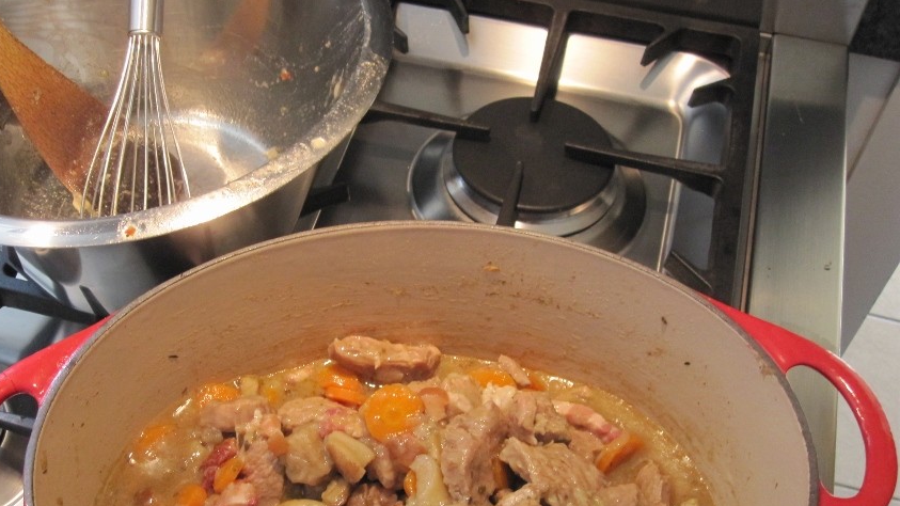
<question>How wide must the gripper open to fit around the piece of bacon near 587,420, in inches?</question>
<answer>0.4 in</answer>
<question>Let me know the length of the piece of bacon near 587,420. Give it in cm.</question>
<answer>3.4 cm</answer>
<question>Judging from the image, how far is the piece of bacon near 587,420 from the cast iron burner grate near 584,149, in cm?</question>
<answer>14.7 cm</answer>
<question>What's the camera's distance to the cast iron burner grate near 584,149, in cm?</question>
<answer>65.4 cm</answer>
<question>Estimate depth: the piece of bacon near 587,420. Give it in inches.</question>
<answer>23.7 in</answer>
